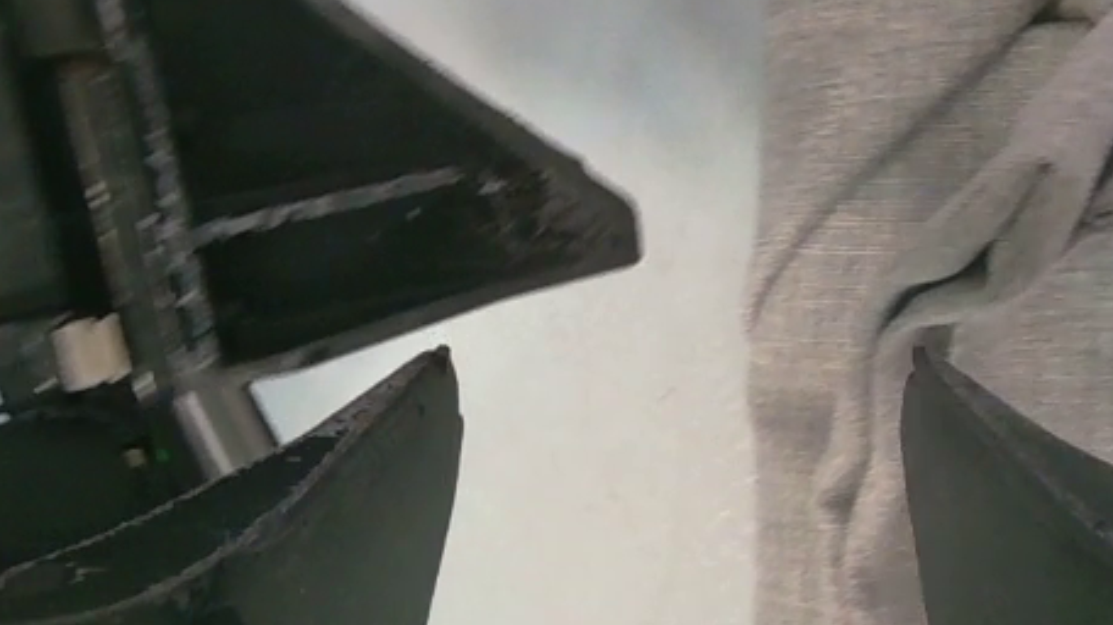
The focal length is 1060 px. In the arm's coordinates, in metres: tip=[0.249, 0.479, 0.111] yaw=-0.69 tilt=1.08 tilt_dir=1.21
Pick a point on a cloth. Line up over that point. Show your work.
Cloth: pixel (1050, 157)
Spot straight below the gripper: (903, 365)
Gap right in the picture ≈ 0.044 m
Gap up in the picture ≈ 0.033 m
Picture right, in the arm's axes = (cos(yaw), sin(yaw)) = (cos(-0.69), sin(-0.69)) = (0.771, -0.637)
Picture up, in the arm's axes = (-sin(yaw), cos(yaw)) = (0.637, 0.771)
Move = gap right * picture right + gap up * picture up = 0.044 * (0.771, -0.637) + 0.033 * (0.637, 0.771) = (0.055, -0.003) m
Goal = tip + move = (0.249, 0.479) + (0.055, -0.003) = (0.304, 0.476) m
Distance to move = sqrt(0.055^2 + (-0.003)^2) = 0.055 m
Already lined up (within 0.02 m)? 0.055 >= 0.02, so no
